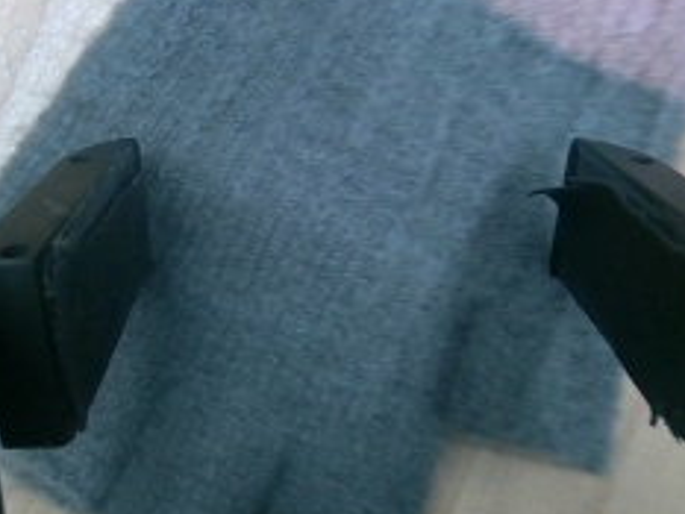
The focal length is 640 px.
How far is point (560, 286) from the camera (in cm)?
11.2
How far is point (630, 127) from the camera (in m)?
0.12
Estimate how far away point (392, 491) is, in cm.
10.4
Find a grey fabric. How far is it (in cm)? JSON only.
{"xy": [354, 116], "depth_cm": 11.2}
